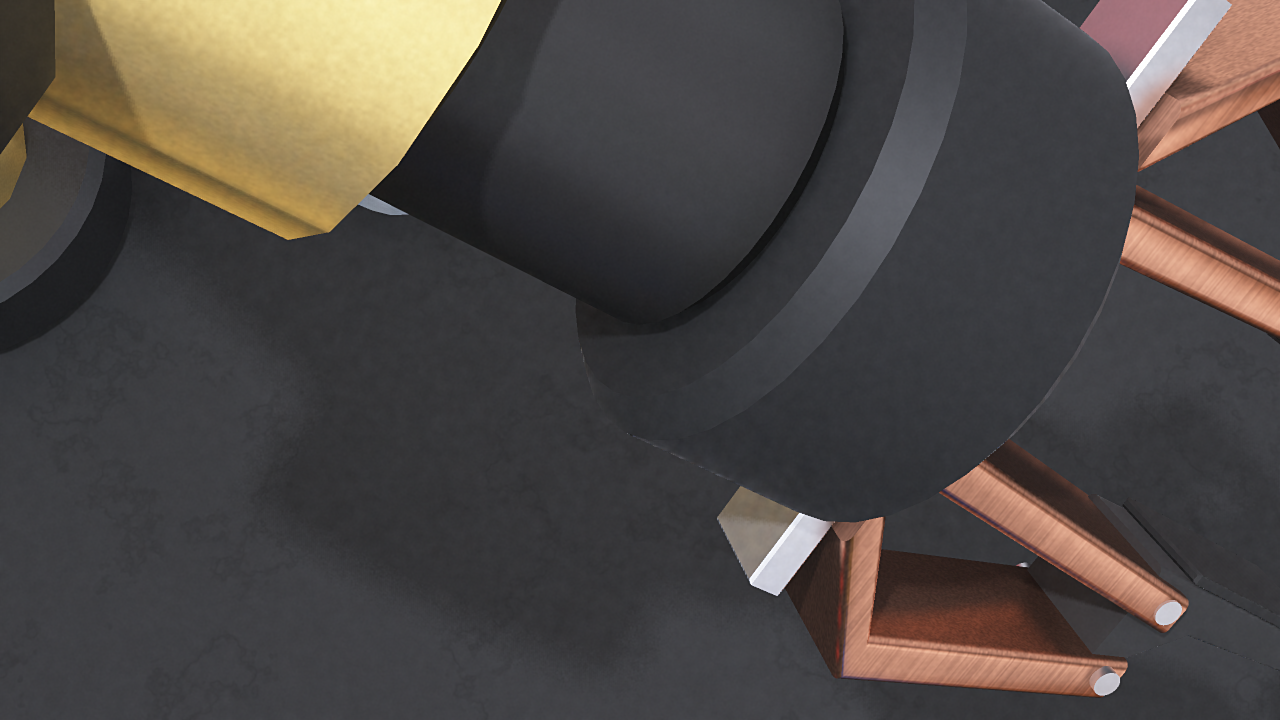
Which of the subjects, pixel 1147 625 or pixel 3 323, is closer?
pixel 1147 625

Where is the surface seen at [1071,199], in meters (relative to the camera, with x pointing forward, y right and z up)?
(0.178, 0.049, 0.018)

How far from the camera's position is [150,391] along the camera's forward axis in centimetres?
50.4

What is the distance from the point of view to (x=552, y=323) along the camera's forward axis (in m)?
0.51

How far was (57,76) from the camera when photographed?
0.15m

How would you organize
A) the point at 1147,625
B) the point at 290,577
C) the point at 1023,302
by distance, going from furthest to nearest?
1. the point at 290,577
2. the point at 1147,625
3. the point at 1023,302

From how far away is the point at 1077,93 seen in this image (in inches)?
7.20

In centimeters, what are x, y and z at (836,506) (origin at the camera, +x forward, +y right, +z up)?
(19.9, 2.5, -1.9)

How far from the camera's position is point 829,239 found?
0.562 feet

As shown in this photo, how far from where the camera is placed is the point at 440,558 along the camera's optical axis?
483 millimetres

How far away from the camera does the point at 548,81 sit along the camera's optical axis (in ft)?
0.53

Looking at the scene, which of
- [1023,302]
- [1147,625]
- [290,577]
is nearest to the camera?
[1023,302]

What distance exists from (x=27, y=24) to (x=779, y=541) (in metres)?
0.12

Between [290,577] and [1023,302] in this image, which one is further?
[290,577]

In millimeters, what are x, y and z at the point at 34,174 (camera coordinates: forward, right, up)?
(493, -192, 59)

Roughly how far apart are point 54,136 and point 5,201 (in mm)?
27

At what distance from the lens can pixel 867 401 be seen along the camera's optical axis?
0.18 m

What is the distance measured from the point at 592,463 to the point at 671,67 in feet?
1.10

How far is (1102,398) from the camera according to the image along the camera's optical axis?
50.1 cm

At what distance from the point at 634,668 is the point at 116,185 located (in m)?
0.23

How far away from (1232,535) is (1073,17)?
0.19 meters

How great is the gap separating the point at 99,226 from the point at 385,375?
0.10 meters

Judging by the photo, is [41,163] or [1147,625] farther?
[41,163]
